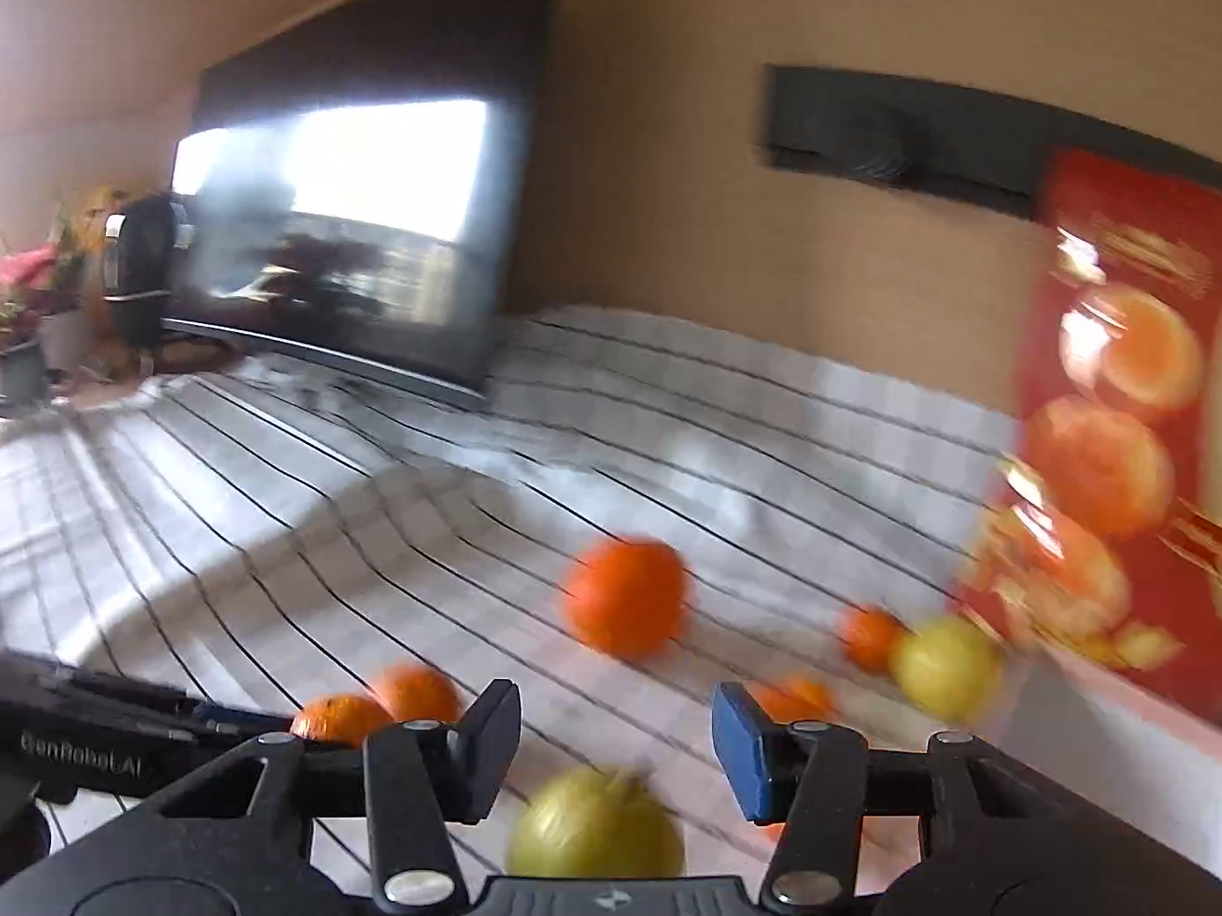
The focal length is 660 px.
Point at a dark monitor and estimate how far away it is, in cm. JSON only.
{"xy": [359, 238], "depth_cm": 53.3}
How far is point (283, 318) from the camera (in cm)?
64.1
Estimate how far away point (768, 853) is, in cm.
27.7
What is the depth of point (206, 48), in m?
0.81
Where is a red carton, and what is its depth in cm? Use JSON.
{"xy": [1170, 440], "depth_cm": 25.8}
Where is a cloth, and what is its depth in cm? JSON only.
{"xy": [342, 520], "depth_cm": 45.4}
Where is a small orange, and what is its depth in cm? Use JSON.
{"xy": [870, 637], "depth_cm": 39.3}
